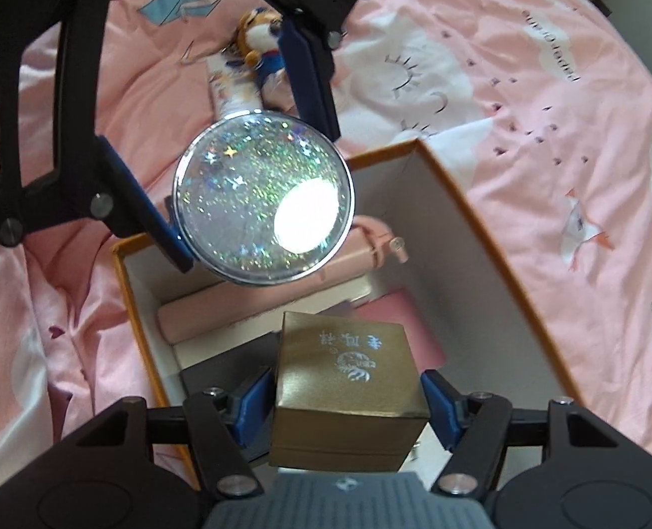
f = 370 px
Taking depth into account, what's the distance between pixel x=518, y=346 and pixel x=153, y=299? Report lengths in centimetres. -> 25 cm
So how far away from us is pixel x=153, y=299 in this picture? Report lengths in centimetres. -> 24 cm
Estimate the distance from the camera to pixel x=574, y=194. Report lengths in centimetres. -> 38 cm
Estimate, in the real 3D scene, the distance from pixel x=130, y=175 to pixel x=500, y=148. Report lengths in centimetres. -> 35 cm
Give the 3D distance separating pixel x=385, y=154 and pixel x=574, y=194. Report lengths in centimetres. -> 29 cm
Which of pixel x=130, y=175 and pixel x=518, y=346 is at the greater distance from the camera? -> pixel x=518, y=346
